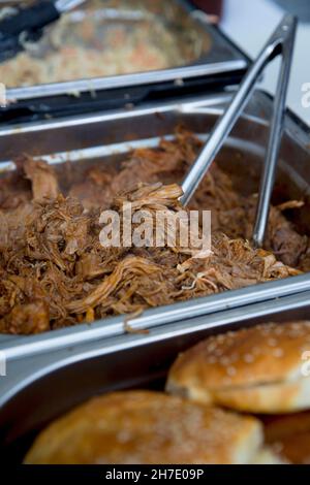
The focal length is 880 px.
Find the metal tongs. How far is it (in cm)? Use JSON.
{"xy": [233, 115], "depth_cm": 64.7}
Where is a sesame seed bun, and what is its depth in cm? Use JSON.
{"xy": [147, 432], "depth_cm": 44.8}
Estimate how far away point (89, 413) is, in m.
0.460
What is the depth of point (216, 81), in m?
0.779
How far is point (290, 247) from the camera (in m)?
0.657
